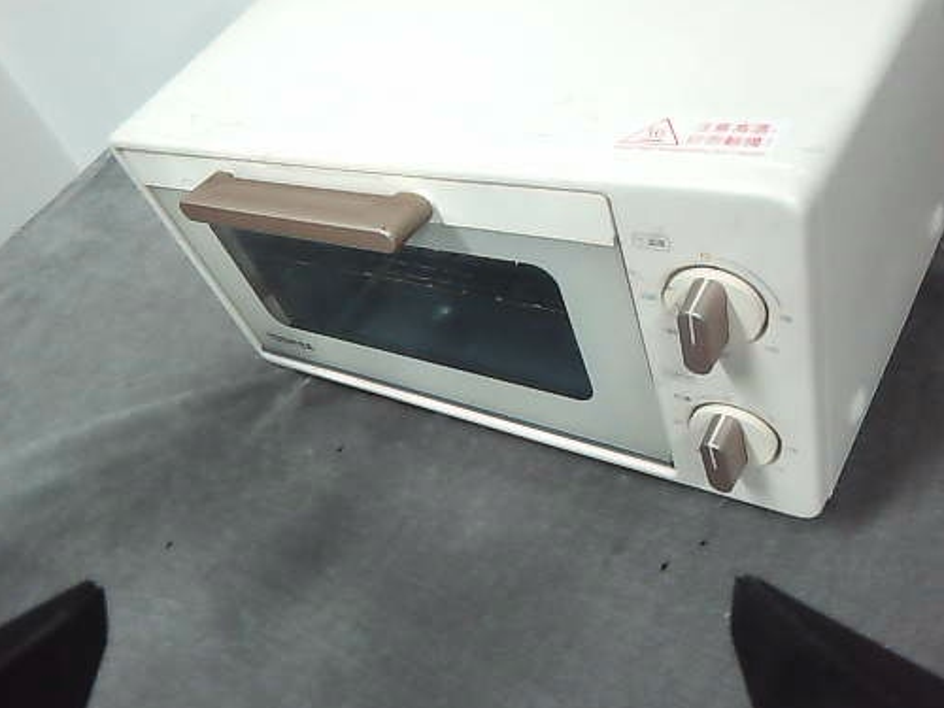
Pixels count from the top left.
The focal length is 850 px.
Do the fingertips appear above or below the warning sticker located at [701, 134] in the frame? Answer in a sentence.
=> In the frame, the fingertips are below the warning sticker located at [701, 134].
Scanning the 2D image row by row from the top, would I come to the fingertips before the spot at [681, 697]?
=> Yes.
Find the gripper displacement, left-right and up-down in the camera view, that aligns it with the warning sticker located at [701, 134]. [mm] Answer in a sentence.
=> The end effector points straight at the warning sticker located at [701, 134] after shifting 92 millimeters to the right and 52 millimeters up.
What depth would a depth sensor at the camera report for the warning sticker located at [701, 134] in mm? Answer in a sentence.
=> The estimated depth of the warning sticker located at [701, 134] from the camera is 279 millimeters.
